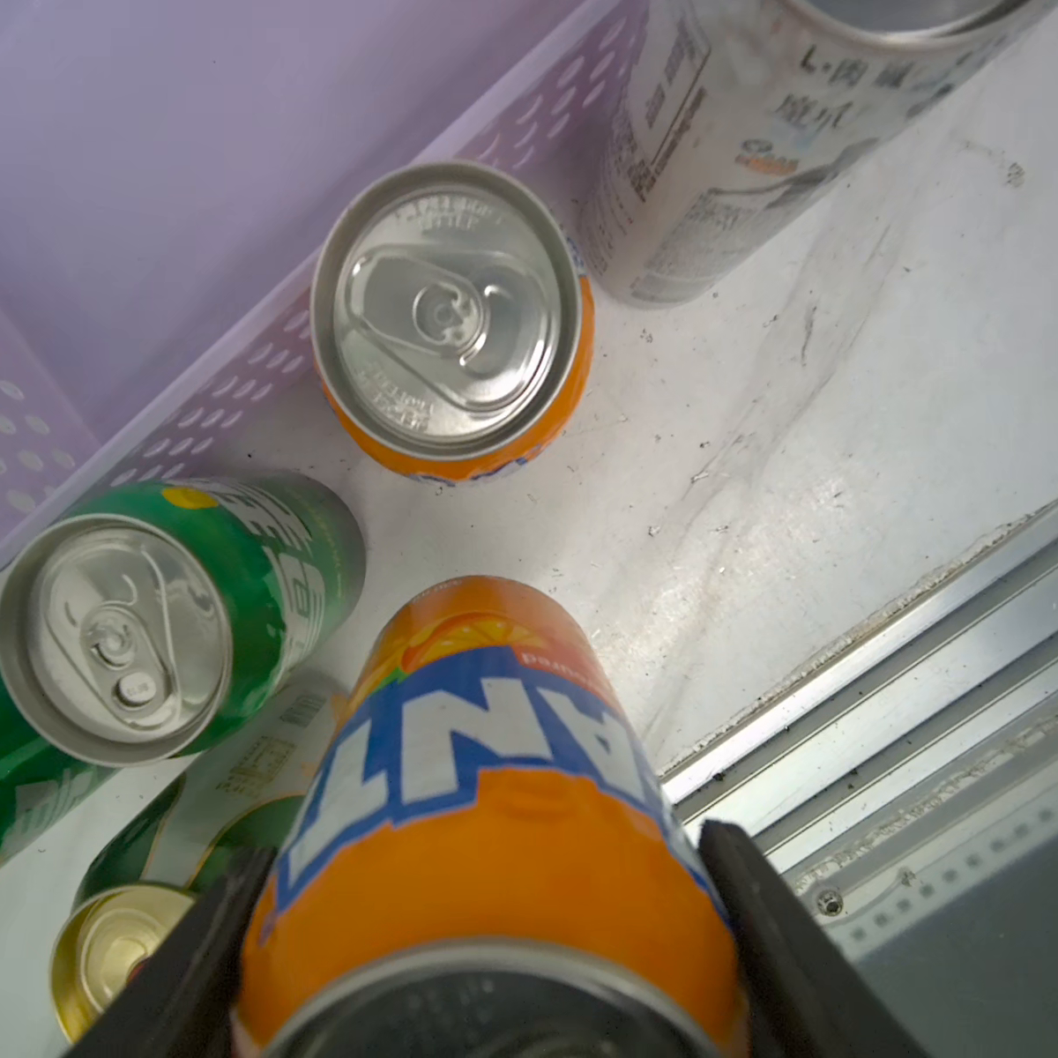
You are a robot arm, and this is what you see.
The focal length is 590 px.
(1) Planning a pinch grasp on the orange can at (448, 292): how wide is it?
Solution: approximately 5.4 centimeters
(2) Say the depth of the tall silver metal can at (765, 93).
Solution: approximately 9.5 centimeters
